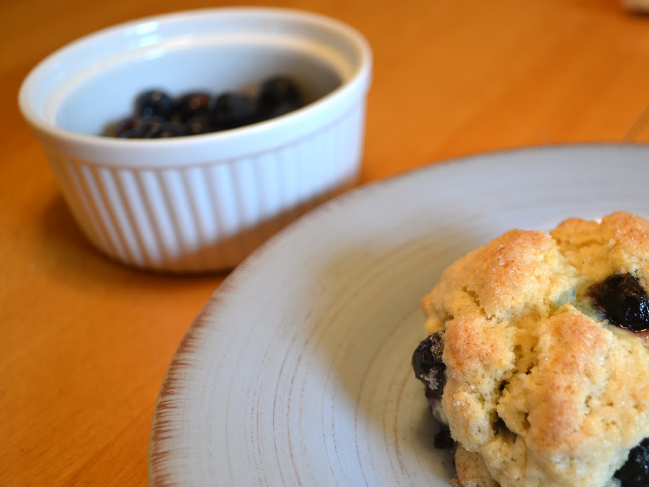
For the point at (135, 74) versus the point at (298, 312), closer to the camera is the point at (298, 312).
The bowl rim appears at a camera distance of 9 in.
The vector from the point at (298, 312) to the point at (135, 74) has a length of 4 in.
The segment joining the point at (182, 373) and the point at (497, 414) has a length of 3 in.
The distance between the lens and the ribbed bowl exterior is 9 in.
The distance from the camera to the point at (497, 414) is 7 in.
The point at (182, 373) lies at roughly 8 in from the camera.
